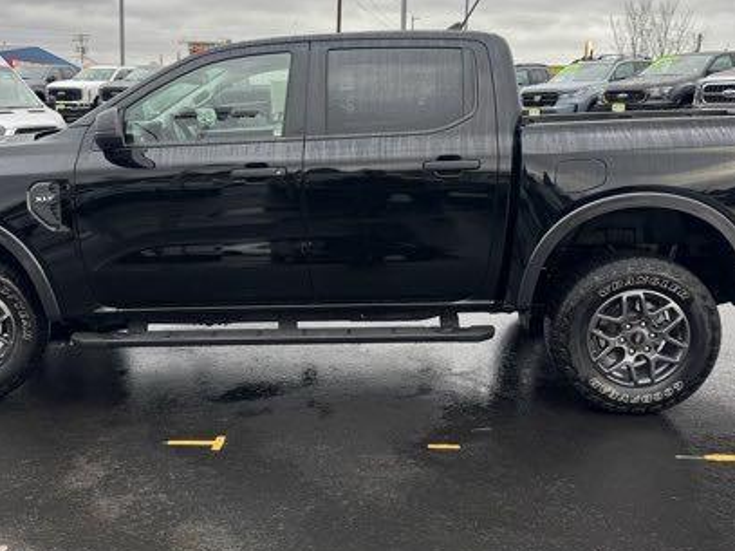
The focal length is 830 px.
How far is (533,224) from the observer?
4.17 meters

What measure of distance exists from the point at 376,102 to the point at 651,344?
73.2 inches

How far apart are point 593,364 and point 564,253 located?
0.62 m

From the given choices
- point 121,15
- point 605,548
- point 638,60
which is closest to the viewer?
point 605,548

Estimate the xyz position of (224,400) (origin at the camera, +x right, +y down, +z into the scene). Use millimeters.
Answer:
(-773, 672, 4518)

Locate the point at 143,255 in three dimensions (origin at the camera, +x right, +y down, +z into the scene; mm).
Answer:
(-1141, -102, 4200)

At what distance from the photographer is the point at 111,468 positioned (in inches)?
147

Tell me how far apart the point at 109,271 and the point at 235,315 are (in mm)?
686

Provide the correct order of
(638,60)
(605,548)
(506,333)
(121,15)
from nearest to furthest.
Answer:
(605,548) < (506,333) < (638,60) < (121,15)

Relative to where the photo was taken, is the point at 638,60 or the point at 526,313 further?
the point at 638,60

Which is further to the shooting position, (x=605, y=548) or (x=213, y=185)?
(x=213, y=185)

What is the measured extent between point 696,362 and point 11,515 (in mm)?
3224

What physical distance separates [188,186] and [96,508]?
1.58 metres

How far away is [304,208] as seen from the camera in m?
4.16

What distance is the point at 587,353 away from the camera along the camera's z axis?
4268 millimetres

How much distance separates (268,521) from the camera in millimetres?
3295

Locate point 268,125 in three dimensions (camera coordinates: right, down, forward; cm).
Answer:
(-51, -77, 420)

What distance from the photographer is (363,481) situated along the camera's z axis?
11.9 feet

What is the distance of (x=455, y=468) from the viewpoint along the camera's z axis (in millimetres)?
3749

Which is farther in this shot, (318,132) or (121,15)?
(121,15)

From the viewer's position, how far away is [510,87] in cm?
425

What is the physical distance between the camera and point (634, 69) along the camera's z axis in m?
22.2

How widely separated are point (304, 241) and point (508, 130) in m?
1.17
